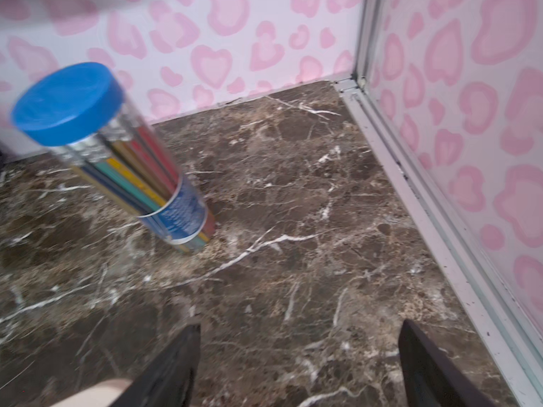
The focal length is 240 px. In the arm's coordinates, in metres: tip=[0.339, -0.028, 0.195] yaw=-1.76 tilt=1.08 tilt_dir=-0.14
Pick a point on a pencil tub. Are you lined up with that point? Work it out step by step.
Pencil tub: pixel (75, 111)
Where the gripper would land if lowered straight down: (309, 366)
Offset right in the picture: about -0.138 m
Offset up in the picture: about 0.117 m
Picture right, in the arm's axes = (cos(yaw), sin(yaw)) = (cos(-1.76), sin(-1.76)) = (-0.188, -0.982)
Picture up, in the arm's axes = (-sin(yaw), cos(yaw)) = (0.982, -0.188)
Move = offset right * picture right + offset up * picture up = -0.138 * (-0.188, -0.982) + 0.117 * (0.982, -0.188) = (0.141, 0.114) m
Goal = tip + move = (0.339, -0.028) + (0.141, 0.114) = (0.480, 0.086) m
Length of the move = sqrt(0.141^2 + 0.114^2) = 0.181 m
Lined up (within 0.02 m)? 0.181 >= 0.02, so no
